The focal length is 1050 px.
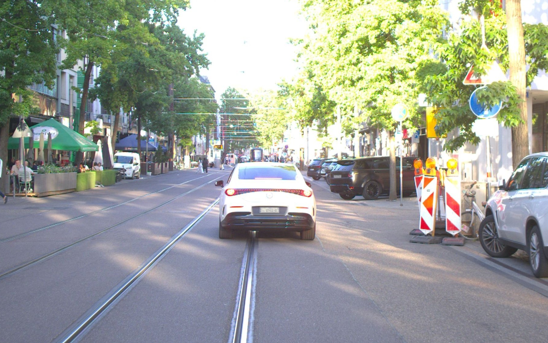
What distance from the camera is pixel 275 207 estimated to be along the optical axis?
1865 centimetres

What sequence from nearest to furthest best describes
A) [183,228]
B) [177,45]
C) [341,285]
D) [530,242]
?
1. [341,285]
2. [530,242]
3. [183,228]
4. [177,45]

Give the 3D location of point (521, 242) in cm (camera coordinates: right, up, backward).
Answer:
(379, -107, -1607)

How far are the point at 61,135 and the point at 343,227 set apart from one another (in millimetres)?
26908

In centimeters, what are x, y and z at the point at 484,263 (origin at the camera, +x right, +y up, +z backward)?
(329, -142, -1640)

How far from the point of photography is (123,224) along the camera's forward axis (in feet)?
78.5

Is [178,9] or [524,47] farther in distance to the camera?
[178,9]

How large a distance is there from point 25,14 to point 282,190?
2362 cm

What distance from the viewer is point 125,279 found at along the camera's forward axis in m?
13.1

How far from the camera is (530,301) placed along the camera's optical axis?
11951 mm

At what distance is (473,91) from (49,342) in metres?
13.6

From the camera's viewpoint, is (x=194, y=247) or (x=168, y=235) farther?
(x=168, y=235)

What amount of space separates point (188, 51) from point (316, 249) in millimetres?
50413

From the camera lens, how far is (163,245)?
18410 millimetres

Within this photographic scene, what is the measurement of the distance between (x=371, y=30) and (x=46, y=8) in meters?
12.4

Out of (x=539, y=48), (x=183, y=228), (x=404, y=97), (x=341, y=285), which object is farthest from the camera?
(x=404, y=97)

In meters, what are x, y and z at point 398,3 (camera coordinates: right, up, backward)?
(4.71, 6.32, -39.85)

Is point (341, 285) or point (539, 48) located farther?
point (539, 48)

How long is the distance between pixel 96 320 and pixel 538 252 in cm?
719

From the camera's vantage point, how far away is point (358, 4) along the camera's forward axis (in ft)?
140

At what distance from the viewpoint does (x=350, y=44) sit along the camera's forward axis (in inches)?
1580

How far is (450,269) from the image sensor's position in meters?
15.4

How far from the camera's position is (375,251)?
59.0 ft
